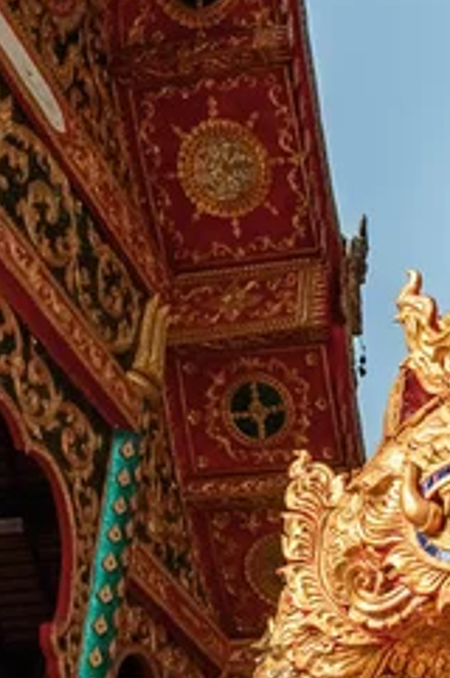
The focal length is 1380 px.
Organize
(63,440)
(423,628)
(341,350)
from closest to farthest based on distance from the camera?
(423,628)
(63,440)
(341,350)

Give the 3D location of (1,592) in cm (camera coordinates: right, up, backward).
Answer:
(-121, -138, -759)

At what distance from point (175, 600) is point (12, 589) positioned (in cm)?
171

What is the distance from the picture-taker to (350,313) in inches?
241

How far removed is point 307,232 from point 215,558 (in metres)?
1.64

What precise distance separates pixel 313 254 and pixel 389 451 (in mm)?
4198

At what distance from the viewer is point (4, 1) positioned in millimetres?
5085

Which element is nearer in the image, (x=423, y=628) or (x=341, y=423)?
(x=423, y=628)

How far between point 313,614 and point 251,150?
4.34 meters

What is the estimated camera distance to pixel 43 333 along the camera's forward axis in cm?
501

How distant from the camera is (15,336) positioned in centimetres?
484

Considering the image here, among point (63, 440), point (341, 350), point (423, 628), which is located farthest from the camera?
point (341, 350)

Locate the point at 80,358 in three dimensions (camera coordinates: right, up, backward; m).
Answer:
(-0.53, -0.08, -5.19)

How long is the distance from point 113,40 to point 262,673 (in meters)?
4.46

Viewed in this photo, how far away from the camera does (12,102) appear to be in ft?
16.5

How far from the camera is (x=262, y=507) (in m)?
6.37

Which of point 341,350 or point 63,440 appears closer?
point 63,440

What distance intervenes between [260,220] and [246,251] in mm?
151

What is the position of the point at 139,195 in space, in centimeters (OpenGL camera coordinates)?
(-37, 62, -610)

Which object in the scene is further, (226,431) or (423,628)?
(226,431)

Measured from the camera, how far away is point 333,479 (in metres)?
1.95

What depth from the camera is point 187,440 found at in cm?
642

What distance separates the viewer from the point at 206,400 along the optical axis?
6378mm
